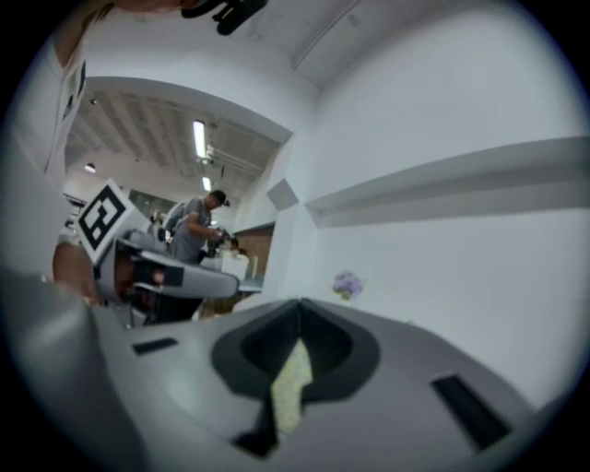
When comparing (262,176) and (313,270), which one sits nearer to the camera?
(313,270)

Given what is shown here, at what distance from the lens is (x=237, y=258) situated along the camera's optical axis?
1277 millimetres

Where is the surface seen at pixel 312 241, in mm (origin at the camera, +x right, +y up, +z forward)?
(105, -59, 984)

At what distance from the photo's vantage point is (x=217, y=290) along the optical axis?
12.6cm

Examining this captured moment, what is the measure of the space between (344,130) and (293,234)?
759mm

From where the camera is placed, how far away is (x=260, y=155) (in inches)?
112.15

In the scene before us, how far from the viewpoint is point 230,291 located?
0.134m

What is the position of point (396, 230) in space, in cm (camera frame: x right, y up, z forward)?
(42.7, 1.6, 52.9)

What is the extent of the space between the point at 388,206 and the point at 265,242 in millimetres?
1791

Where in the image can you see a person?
[194,230]

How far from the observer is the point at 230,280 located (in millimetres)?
132

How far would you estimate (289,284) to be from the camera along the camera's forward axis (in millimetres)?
876

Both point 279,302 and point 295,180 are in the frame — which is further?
point 295,180

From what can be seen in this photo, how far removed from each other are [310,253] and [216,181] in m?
4.792

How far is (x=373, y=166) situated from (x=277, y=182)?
0.704 m

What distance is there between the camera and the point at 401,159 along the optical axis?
40.8 cm

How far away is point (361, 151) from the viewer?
0.587 m

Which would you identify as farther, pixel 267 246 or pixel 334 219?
pixel 267 246
